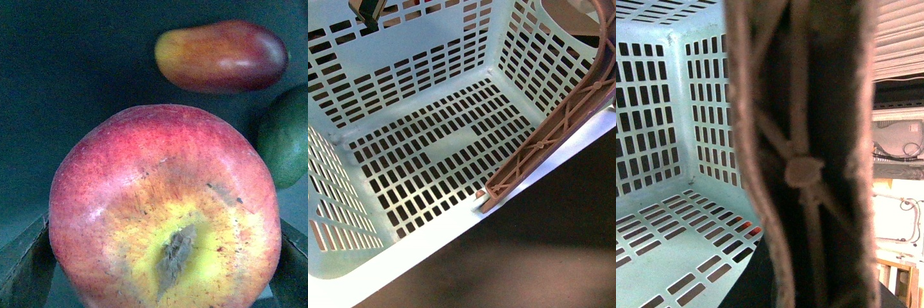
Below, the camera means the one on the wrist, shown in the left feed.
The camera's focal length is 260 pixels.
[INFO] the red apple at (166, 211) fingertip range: 3.7 cm
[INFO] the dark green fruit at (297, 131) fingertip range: 17.6 cm
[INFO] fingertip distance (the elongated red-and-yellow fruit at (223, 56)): 17.6 cm
